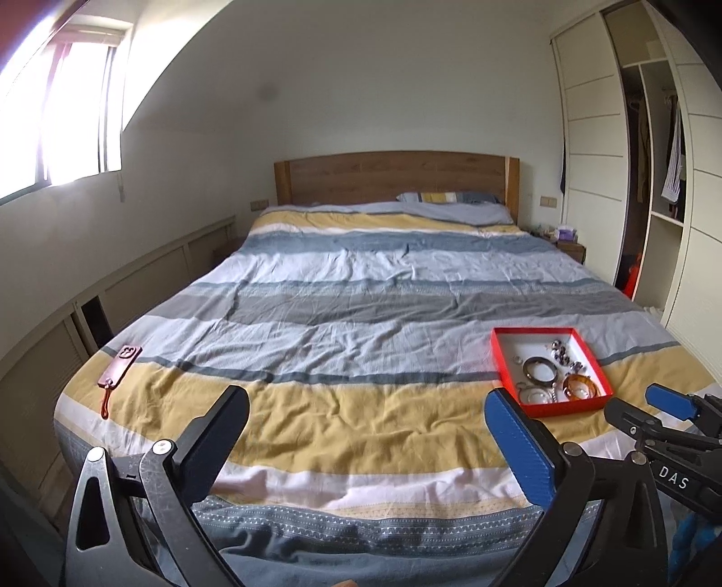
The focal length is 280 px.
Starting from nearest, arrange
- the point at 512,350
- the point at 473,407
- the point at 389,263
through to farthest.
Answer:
the point at 473,407 → the point at 512,350 → the point at 389,263

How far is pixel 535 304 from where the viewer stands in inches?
26.83

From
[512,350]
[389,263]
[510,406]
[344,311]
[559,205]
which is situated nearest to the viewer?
[510,406]

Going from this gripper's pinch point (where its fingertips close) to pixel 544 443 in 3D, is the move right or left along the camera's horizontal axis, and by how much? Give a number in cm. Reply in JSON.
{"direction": "right", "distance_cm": 5.6}

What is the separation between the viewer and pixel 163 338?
1.912 ft

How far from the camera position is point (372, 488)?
0.292m

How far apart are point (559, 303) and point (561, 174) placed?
1849 millimetres

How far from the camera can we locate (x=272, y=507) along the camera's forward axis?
9.79 inches

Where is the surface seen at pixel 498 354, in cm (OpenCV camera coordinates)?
(24.5, 8.8, 47.6)

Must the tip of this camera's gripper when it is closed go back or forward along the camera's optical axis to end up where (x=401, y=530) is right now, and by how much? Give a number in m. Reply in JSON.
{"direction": "forward", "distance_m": 0.096}

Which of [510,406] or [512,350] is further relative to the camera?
[512,350]

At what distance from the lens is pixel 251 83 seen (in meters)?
1.583

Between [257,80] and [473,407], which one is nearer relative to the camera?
[473,407]

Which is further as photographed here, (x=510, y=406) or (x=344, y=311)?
(x=344, y=311)

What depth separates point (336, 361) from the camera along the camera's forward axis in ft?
1.718

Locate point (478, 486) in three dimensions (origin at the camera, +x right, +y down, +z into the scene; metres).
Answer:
(0.139, 0.223, 0.276)

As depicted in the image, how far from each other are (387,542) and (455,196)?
1992mm

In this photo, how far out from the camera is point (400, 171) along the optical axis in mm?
1843

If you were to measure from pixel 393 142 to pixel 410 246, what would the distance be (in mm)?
1101

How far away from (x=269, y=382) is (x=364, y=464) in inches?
9.41

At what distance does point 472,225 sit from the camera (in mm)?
1616

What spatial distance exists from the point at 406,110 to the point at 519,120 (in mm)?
906

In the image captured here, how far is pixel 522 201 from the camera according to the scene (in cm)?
188.3

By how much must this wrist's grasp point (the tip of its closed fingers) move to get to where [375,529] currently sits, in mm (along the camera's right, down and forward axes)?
(9, 204, 100)

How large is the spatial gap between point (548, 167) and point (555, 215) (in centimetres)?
41.9

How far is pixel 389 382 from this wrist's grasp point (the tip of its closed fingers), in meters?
0.349

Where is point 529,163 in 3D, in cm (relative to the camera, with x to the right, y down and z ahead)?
(129.5, -115.3, 172.7)
